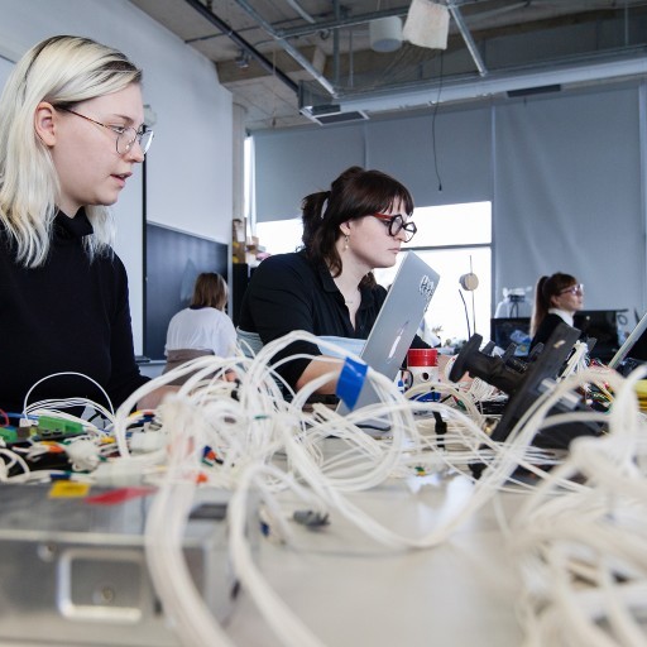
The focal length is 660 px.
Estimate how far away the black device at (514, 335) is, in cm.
428.5
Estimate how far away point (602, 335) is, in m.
3.802
